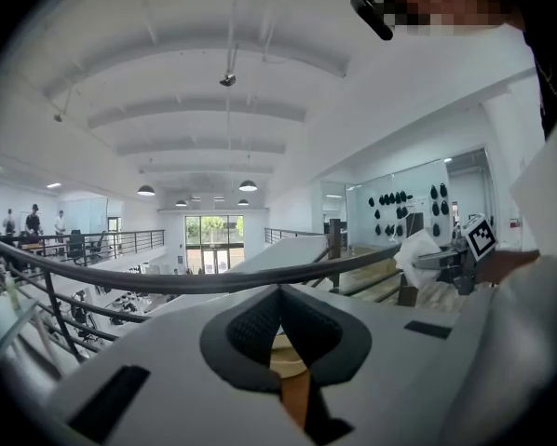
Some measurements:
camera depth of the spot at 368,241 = 352.0 centimeters
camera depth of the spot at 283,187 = 455.5 centimeters
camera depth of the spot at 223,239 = 638.5 centimeters
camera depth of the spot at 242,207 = 641.6 centimeters
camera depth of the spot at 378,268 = 286.1 centimeters
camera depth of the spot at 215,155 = 409.2 centimeters
